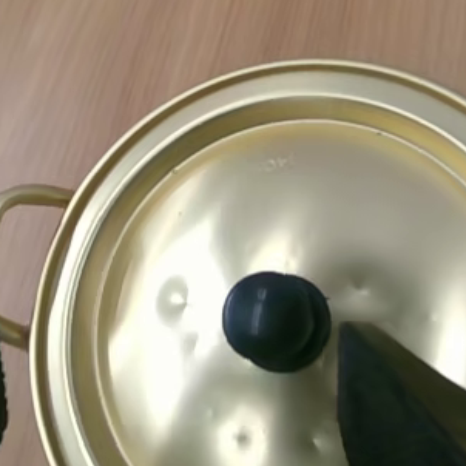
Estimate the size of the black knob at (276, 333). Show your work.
Actual span ≈ 2.7 cm
Edge pixels: (276, 272), (276, 372)
Apparent span = 372 - 272 = 100 px
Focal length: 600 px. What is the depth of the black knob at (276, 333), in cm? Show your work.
Depth = focal length × actual span / apparent span = 600 × 2.7 / 100 = 16.2 cm
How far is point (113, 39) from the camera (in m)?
0.31
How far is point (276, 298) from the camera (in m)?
0.15
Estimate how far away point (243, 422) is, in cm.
17.2
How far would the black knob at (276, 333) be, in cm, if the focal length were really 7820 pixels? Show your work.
Depth = focal length × actual span / apparent span = 7820 × 2.7 / 100 = 211.1 cm
